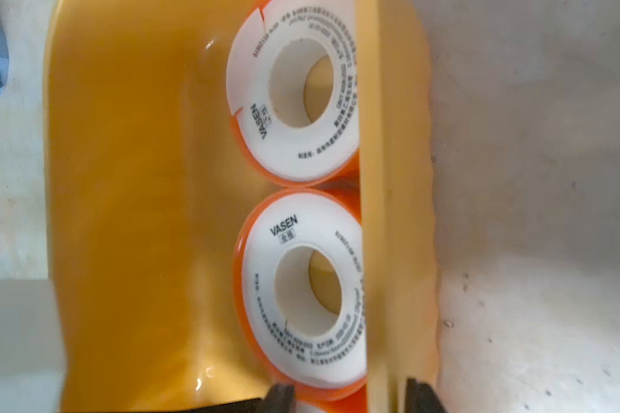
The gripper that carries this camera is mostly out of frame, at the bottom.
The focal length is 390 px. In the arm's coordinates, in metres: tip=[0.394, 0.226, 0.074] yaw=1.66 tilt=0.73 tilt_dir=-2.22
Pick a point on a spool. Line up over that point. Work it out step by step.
Spool: at (310, 345)
Going straight down, the gripper lands at: (428, 329)
Gap right in the image ≈ -0.034 m
Gap up in the image ≈ -0.004 m
Image right, in the arm's axes = (cos(yaw), sin(yaw)) = (cos(1.66), sin(1.66)) = (-0.089, 0.996)
Image up, in the arm's axes = (-sin(yaw), cos(yaw)) = (-0.996, -0.089)
Move = gap right · image right + gap up · image up = -0.034 · (-0.089, 0.996) + (-0.004) · (-0.996, -0.089) = (0.007, -0.034) m
Target = tip + move = (0.394, 0.226) + (0.007, -0.034) = (0.401, 0.192) m
Length of the move = √(0.007² + (-0.034)²) = 0.035 m
Lined up already (within 0.02 m)? 0.035 ≥ 0.02, so no
